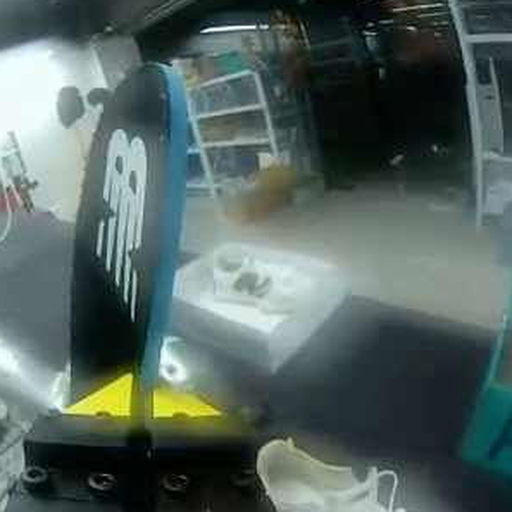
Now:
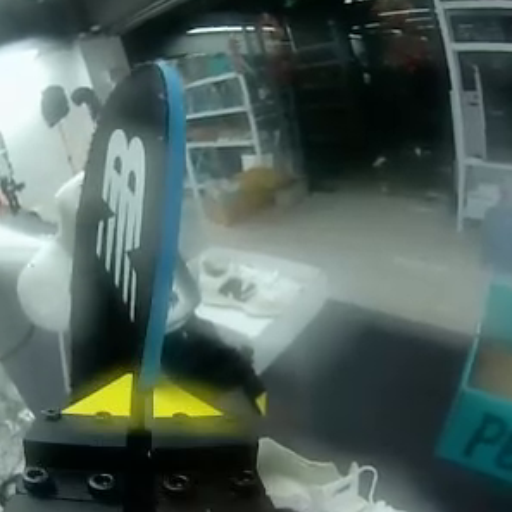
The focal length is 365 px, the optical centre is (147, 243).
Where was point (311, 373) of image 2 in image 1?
[328, 371]
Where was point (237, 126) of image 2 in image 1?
[253, 124]
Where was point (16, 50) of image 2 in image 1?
[29, 52]
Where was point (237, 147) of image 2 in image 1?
[253, 145]
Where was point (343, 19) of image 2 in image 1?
[357, 16]
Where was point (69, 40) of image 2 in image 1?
[83, 41]
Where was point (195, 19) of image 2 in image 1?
[208, 18]
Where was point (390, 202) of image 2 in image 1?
[408, 199]
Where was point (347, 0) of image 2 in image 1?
out of view
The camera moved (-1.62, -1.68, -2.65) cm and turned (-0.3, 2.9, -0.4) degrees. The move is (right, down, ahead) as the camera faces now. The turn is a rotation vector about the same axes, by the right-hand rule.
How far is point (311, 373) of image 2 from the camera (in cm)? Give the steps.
Match in image 1: (328, 371)
Lens distortion: too large to triangulate
Estimated depth: about 63.1 cm
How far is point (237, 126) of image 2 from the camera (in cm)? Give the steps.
Match in image 1: (253, 124)
Lens distortion: too large to triangulate
Estimated depth: about 377.7 cm
